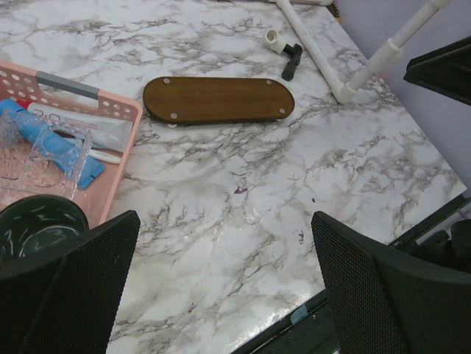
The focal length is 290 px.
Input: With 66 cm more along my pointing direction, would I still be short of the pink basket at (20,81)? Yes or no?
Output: no
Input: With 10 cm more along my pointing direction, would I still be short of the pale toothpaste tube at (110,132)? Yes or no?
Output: yes
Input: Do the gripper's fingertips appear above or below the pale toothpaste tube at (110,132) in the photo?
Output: below
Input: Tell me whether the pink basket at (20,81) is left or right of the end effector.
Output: left
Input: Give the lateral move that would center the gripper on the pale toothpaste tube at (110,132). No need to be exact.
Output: 19 cm to the left
